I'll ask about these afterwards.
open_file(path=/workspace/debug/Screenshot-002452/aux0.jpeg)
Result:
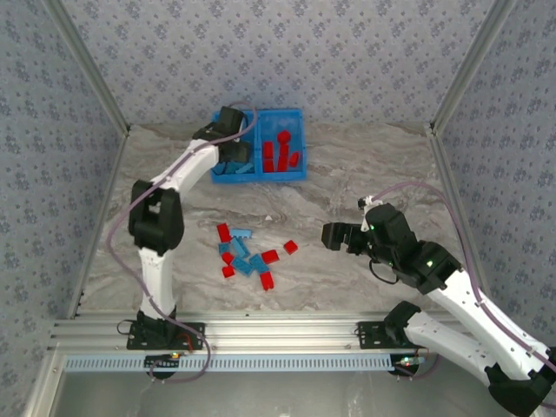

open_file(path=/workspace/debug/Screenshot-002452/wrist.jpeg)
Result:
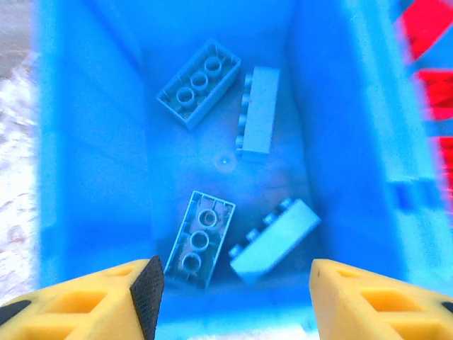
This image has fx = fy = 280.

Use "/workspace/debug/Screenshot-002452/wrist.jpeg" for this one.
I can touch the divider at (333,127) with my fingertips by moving 5.5 centimetres right, 2.7 centimetres up and 8.0 centimetres forward.
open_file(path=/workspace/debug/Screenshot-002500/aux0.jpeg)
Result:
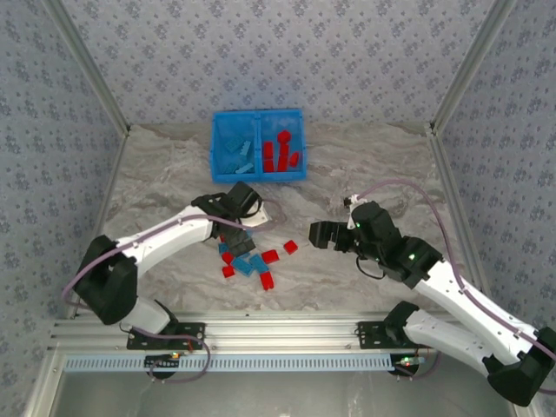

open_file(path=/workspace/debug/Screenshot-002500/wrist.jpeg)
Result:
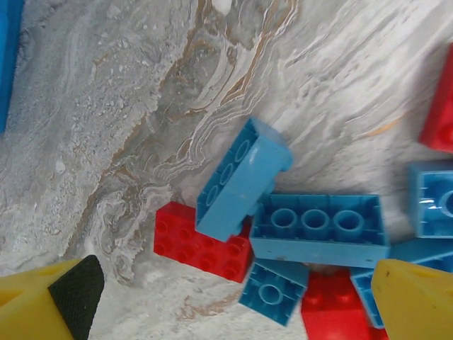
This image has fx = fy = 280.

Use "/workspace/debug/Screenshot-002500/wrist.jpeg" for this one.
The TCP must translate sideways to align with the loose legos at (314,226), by 4.3 centimetres right.
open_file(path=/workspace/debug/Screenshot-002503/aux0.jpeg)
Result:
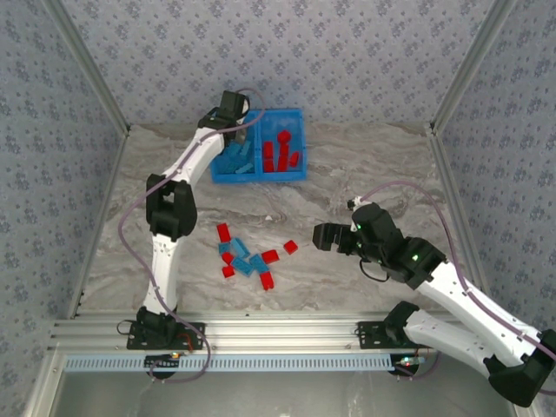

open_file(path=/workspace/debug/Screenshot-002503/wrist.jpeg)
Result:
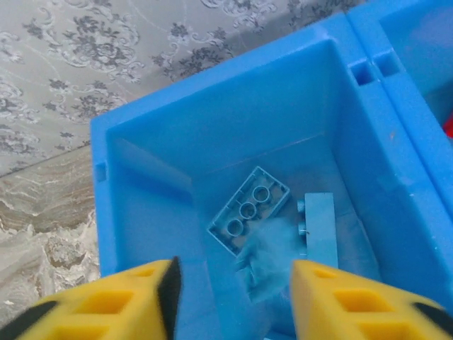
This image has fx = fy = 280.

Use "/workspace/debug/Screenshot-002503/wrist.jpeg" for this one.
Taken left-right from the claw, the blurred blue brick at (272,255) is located 2.7 centimetres right.
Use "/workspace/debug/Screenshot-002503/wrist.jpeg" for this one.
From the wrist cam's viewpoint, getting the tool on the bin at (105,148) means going up.
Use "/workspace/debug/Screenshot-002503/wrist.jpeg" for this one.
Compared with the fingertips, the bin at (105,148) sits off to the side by 7.3 centimetres left.
